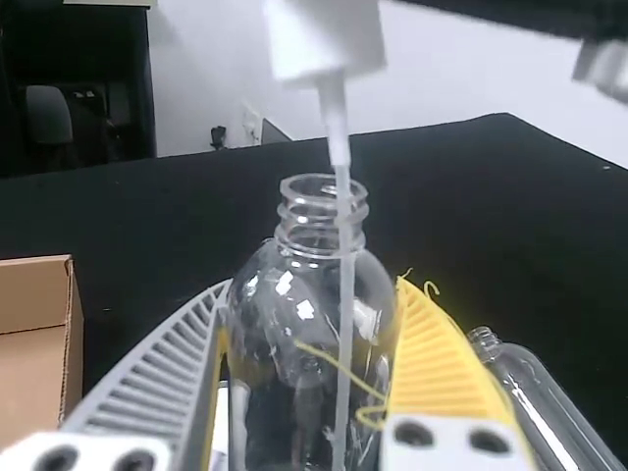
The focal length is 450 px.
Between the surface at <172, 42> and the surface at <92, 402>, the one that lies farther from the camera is the surface at <172, 42>.
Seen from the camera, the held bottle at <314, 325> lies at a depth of 4.0 in.
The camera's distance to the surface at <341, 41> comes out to 3.5 in.
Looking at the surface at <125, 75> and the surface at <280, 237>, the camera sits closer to the surface at <280, 237>.
